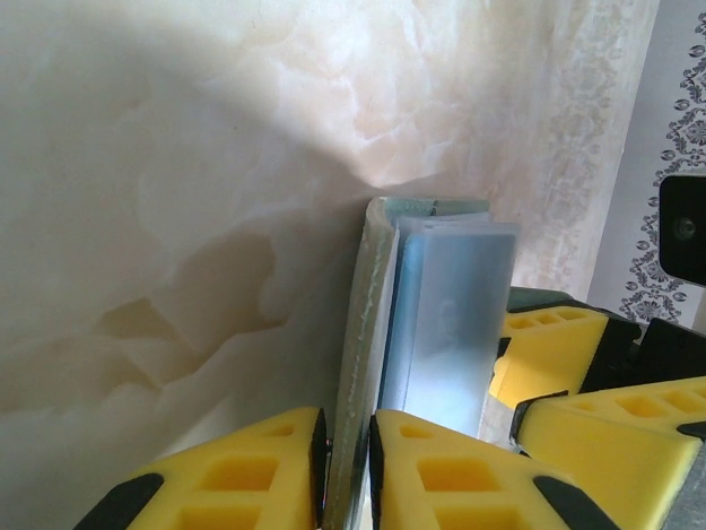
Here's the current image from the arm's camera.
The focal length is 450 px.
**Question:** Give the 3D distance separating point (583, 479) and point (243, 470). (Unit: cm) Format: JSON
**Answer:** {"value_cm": 9.8}

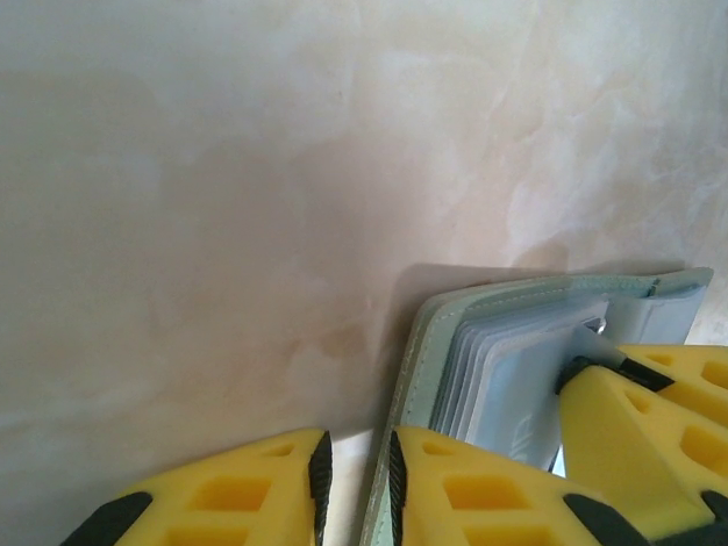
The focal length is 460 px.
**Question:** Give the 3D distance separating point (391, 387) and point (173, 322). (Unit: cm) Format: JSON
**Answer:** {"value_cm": 5.0}

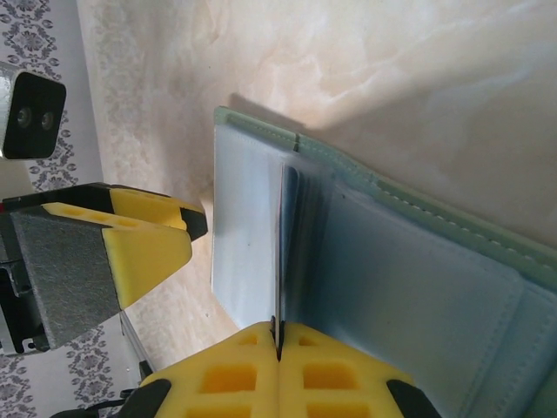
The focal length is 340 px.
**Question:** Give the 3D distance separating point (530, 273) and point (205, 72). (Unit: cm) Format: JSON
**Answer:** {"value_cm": 17.1}

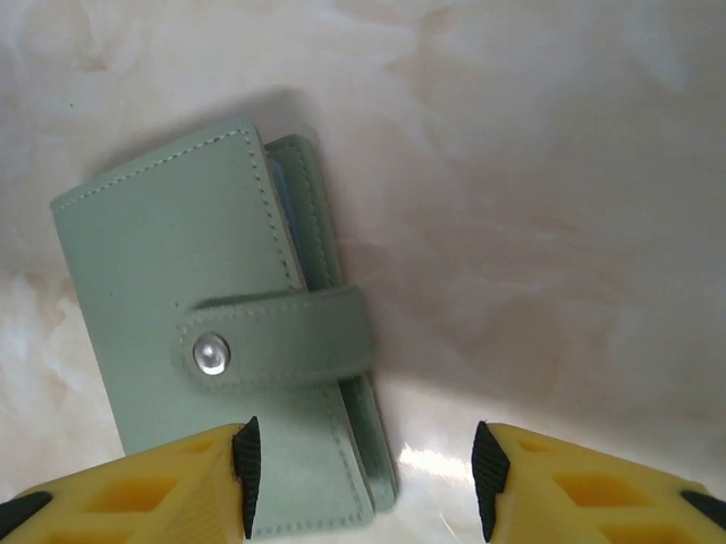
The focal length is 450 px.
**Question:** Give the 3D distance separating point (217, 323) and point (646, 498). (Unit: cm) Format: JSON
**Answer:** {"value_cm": 9.4}

